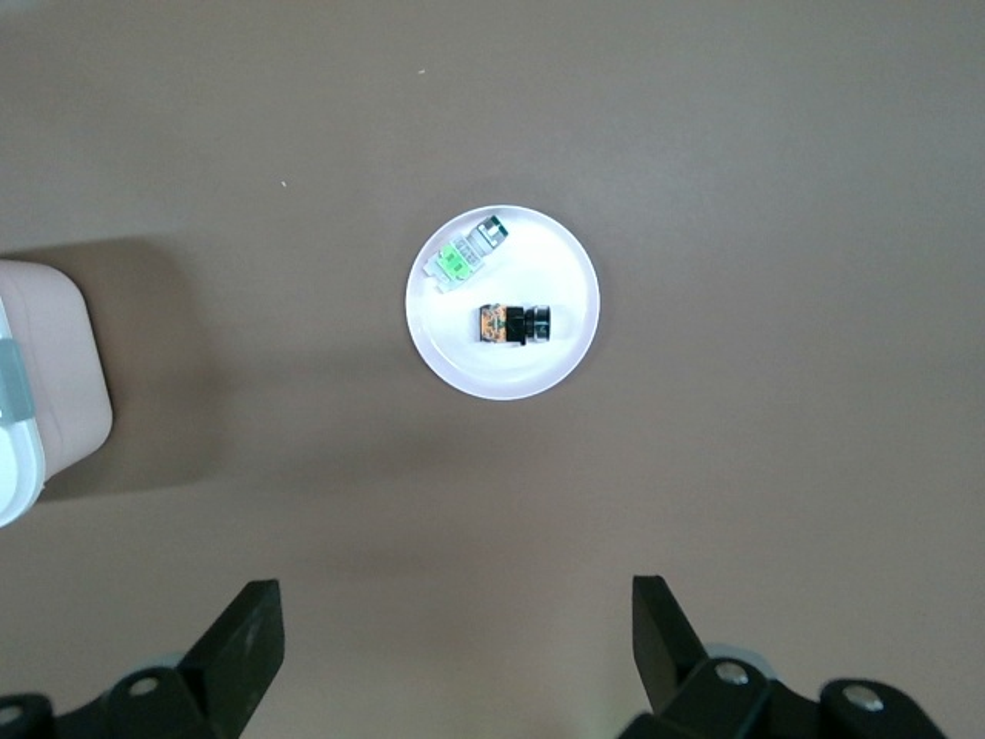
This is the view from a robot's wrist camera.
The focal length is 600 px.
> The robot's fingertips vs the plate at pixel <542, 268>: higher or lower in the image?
Lower.
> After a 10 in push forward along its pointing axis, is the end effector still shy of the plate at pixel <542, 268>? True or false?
True.
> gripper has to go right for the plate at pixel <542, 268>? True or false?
True.
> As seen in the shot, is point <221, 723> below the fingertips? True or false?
True.
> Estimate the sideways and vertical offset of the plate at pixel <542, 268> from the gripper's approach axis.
2.3 in to the right, 4.3 in up.
